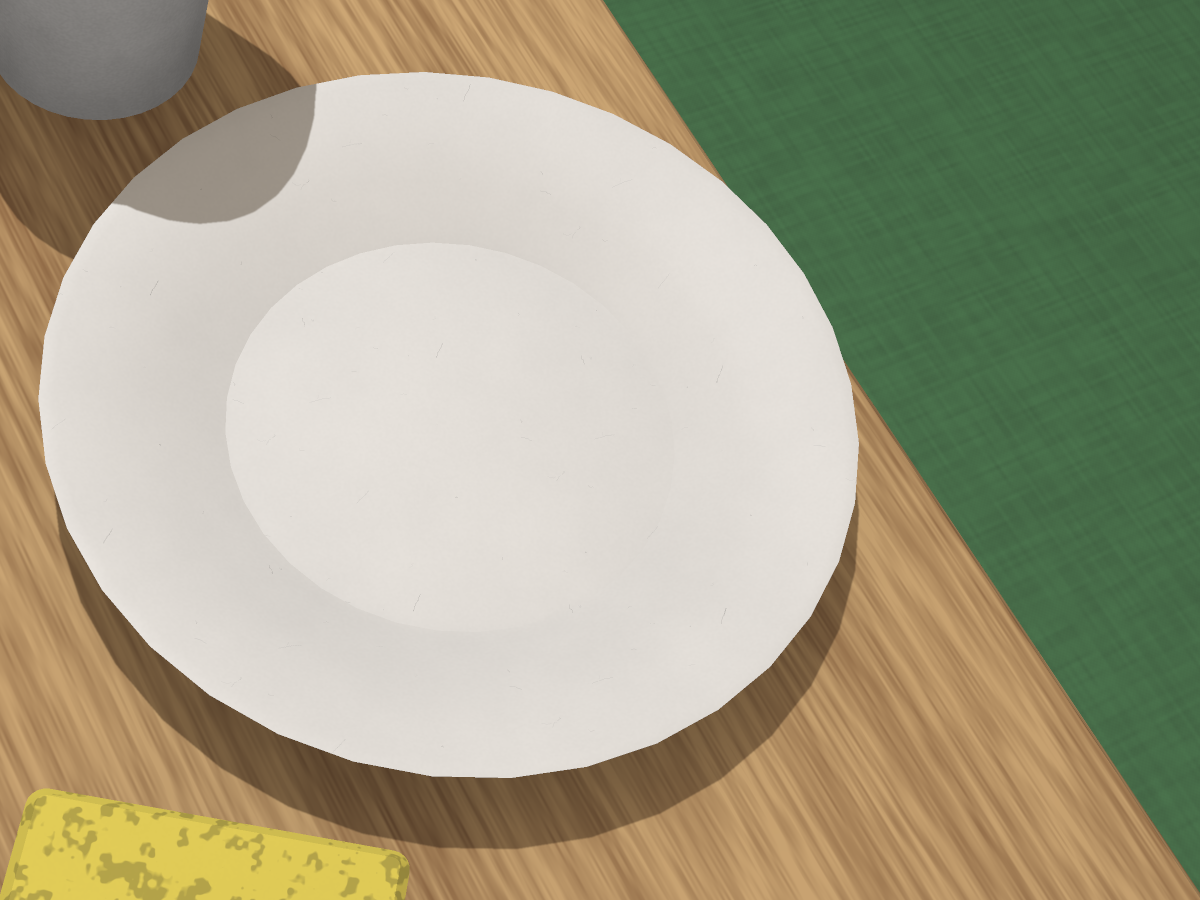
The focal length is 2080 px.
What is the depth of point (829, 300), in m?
1.462
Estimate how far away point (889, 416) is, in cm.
142.2
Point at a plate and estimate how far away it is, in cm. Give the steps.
Location: (448, 425)
Endpoints: (61, 284), (835, 565)
Size in pixels = √((835 − 61)² + (565 − 284)²) = 823 px
True size ≈ 17.3 cm
Depth = focal length × true size / size in pixels = 2080 × 17.3 / 823 = 43.7 cm
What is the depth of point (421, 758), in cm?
39.7
